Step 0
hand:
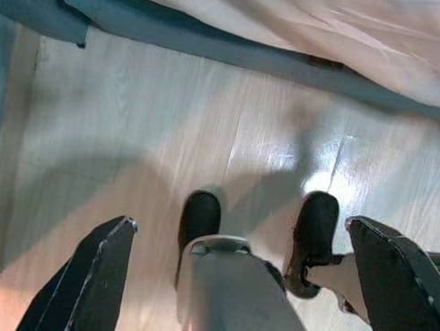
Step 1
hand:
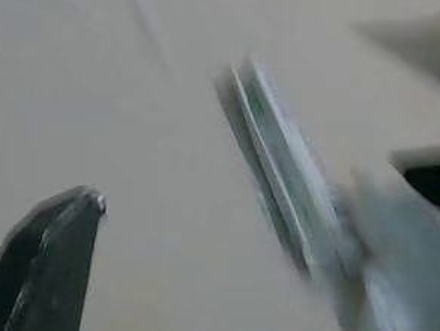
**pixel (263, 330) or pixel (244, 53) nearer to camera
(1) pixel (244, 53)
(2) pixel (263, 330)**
(2)

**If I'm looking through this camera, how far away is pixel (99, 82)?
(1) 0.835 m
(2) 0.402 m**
(2)

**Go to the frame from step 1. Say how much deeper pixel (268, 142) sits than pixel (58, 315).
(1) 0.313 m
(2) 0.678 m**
(1)

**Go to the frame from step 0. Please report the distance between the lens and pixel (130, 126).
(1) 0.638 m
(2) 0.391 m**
(1)

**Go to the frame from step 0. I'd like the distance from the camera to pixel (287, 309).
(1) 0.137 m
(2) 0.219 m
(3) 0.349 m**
(2)

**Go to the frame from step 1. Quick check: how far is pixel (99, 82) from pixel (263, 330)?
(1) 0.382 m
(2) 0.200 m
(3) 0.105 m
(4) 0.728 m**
(2)

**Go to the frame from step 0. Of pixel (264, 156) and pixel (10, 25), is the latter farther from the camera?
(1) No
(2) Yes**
(1)

